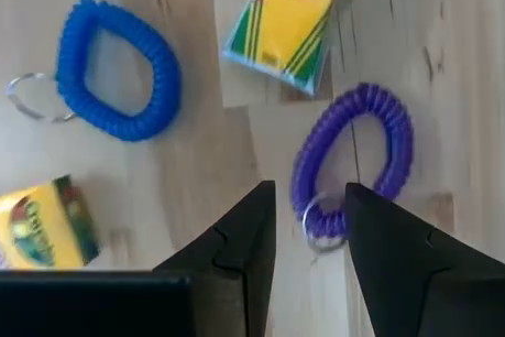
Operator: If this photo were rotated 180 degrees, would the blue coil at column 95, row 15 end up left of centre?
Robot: no
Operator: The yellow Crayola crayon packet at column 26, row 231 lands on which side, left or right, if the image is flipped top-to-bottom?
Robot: left
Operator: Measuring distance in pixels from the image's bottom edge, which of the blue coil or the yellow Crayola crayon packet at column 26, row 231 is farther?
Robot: the blue coil
